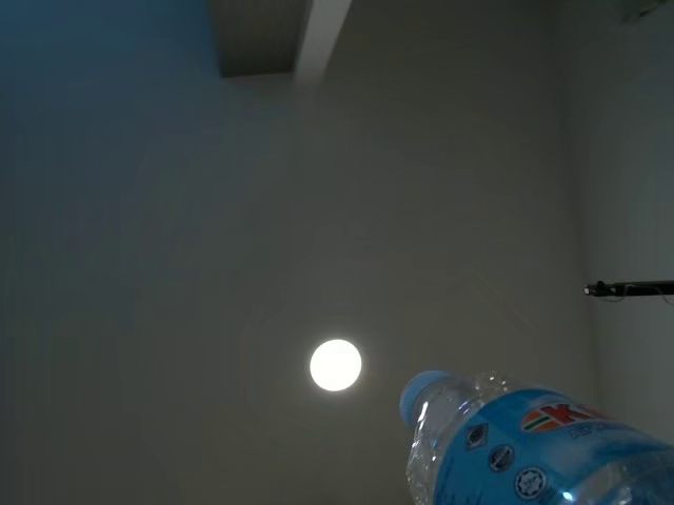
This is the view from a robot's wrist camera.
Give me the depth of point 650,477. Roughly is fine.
Roughly 8 cm

